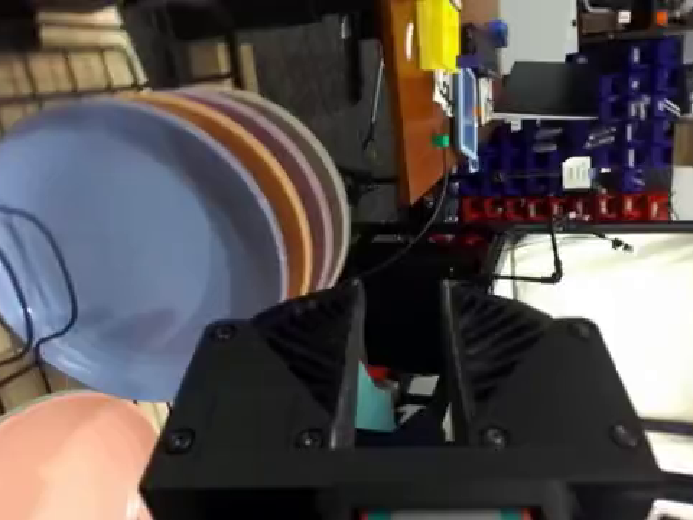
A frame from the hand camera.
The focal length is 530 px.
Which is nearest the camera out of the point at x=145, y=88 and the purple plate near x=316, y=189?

the purple plate near x=316, y=189

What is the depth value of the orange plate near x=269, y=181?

1.0 feet

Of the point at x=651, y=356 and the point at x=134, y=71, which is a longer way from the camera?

the point at x=651, y=356

